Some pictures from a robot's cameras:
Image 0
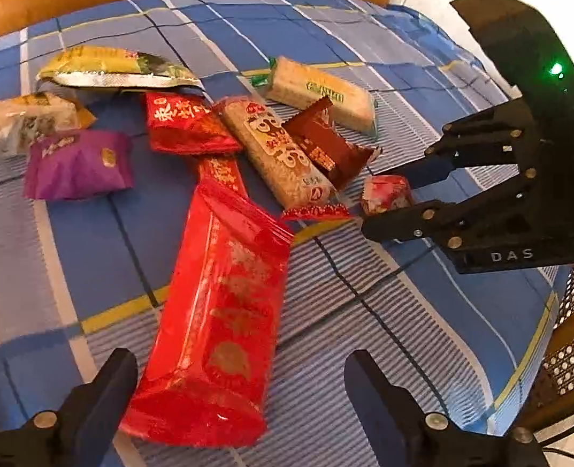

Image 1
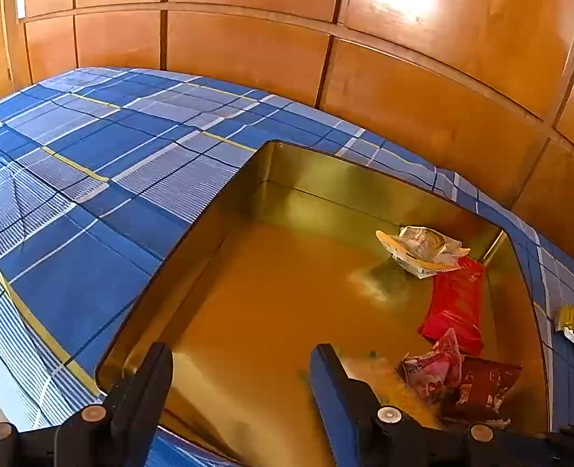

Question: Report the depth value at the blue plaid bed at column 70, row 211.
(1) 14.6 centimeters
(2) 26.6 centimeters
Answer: 2

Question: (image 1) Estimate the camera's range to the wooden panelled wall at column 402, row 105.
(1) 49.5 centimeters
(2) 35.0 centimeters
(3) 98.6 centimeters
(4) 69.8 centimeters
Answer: 1

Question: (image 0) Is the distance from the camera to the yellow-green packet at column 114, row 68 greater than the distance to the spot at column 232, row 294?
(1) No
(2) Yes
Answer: 2

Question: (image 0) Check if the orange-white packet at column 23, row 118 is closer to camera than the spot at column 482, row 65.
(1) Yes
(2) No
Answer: 1

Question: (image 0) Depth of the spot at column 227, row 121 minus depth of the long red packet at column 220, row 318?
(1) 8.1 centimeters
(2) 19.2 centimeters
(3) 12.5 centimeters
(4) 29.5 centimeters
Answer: 1

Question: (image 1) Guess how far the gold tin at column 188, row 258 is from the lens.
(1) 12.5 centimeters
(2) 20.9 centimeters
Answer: 2

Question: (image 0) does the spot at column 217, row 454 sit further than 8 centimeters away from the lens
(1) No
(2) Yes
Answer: 2

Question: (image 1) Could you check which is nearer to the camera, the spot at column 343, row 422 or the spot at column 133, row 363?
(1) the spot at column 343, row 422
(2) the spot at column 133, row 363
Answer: 1

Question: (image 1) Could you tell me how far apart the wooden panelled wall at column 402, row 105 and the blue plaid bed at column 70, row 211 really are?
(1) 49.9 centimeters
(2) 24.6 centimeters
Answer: 1

